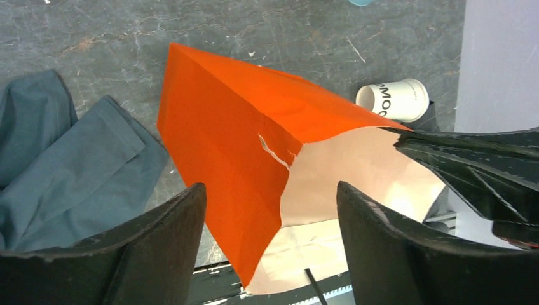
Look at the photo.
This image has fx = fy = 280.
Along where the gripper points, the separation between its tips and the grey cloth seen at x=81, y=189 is 9.8 cm.
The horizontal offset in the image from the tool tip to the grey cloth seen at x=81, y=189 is 23.1 cm to the left.
